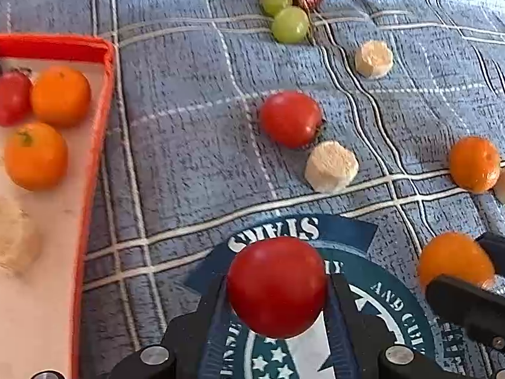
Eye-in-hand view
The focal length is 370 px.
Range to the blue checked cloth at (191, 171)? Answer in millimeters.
about 195 mm
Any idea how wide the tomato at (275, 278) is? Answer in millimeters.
about 30 mm
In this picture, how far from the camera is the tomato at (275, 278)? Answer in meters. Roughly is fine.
about 0.11 m
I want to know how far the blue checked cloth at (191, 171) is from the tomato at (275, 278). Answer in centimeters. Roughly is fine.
about 11 cm
